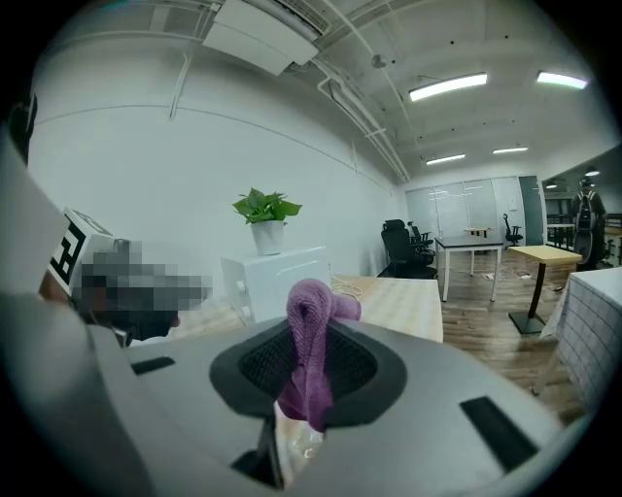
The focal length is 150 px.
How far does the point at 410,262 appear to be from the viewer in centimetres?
180.3

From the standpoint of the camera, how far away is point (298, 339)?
87 mm

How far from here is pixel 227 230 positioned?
930mm

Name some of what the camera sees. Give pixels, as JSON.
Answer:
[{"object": "glass turntable plate", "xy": [300, 442]}]

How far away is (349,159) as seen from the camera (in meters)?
2.228

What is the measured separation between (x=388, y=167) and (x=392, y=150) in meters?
1.713

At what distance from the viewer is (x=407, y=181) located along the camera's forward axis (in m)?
4.366

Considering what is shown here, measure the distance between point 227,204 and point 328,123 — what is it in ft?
6.690

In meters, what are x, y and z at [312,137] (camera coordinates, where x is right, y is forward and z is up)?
(0.029, 1.599, 1.373)

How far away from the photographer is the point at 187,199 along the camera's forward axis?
73.6 cm

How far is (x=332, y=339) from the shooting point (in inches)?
3.20

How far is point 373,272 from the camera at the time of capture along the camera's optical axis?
2697 millimetres

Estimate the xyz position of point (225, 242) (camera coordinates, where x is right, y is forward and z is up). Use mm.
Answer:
(-571, 917, 27)

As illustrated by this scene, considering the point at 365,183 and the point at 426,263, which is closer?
the point at 426,263

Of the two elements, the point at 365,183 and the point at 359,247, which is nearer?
the point at 359,247

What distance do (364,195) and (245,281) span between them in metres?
2.703

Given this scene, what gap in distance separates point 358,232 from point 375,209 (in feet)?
3.466

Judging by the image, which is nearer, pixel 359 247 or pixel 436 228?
pixel 359 247
